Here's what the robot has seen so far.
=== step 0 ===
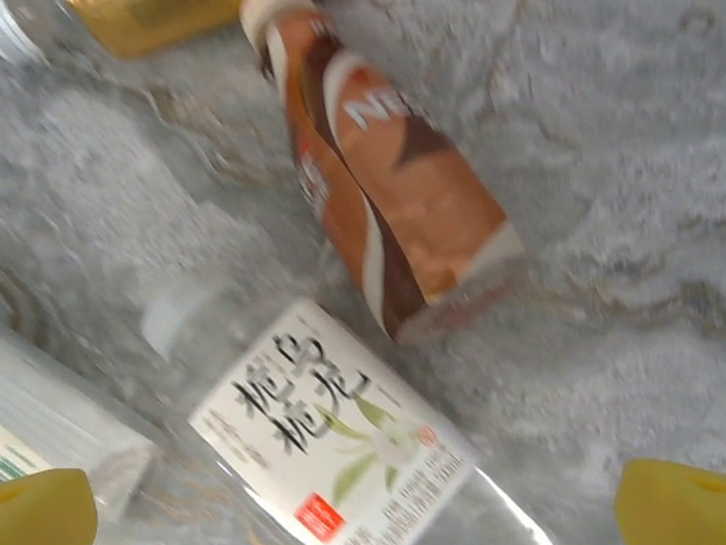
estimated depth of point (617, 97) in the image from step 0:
23.5 centimeters.
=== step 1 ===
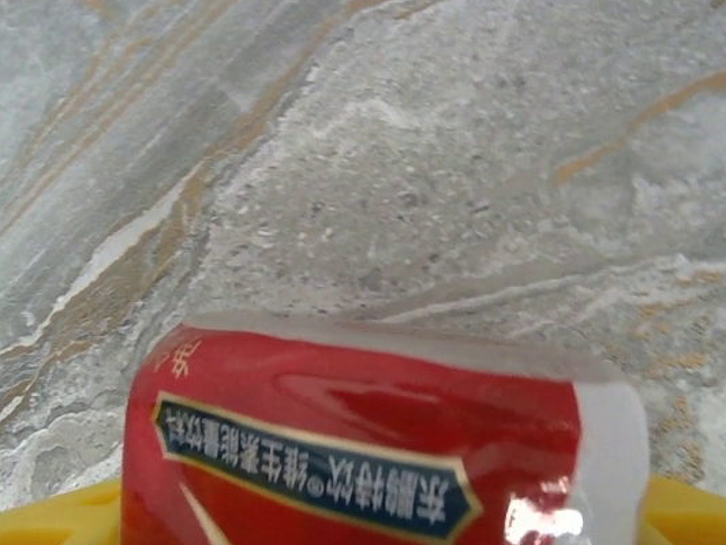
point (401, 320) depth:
11.9 centimeters.
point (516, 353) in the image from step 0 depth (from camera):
21.9 centimeters.
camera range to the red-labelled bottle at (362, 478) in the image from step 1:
5.6 centimeters.
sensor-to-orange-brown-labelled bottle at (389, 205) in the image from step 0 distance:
17.1 centimeters.
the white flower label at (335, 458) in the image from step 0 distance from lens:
16.9 centimeters.
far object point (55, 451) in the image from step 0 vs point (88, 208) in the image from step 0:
Point (88, 208) in the image from step 0.
